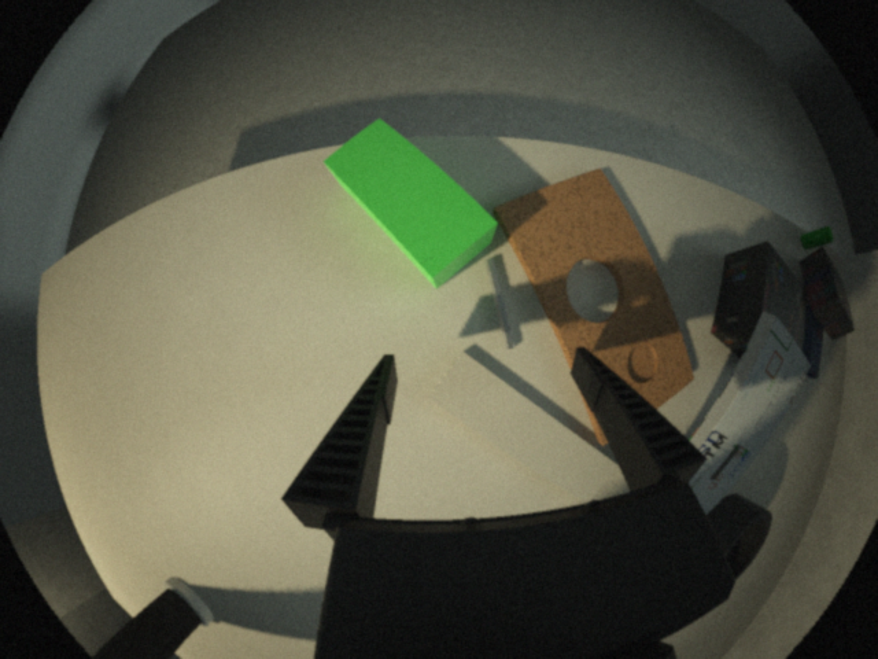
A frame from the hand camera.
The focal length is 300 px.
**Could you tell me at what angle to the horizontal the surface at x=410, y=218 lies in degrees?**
Roughly 0°

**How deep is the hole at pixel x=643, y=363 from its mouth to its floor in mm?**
Roughly 4 millimeters

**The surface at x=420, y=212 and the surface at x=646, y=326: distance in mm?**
Roughly 158 millimeters

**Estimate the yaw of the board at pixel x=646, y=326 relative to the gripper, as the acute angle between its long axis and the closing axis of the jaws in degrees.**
Roughly 66°

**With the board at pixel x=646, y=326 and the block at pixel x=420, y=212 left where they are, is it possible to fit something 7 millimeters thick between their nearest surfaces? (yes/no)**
Yes

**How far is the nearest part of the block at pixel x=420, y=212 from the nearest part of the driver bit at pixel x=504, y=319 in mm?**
Roughly 6 millimeters

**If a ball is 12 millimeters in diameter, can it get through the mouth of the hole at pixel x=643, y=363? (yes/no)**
Yes

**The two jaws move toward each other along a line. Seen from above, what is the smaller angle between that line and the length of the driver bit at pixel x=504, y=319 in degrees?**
Roughly 79°

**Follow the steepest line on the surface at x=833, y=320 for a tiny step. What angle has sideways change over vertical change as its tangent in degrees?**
Roughly 17°

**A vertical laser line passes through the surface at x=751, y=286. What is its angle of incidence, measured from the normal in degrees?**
Roughly 90°

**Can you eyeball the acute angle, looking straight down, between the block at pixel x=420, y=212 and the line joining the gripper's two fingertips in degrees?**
Roughly 50°

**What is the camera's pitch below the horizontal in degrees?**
Roughly 86°

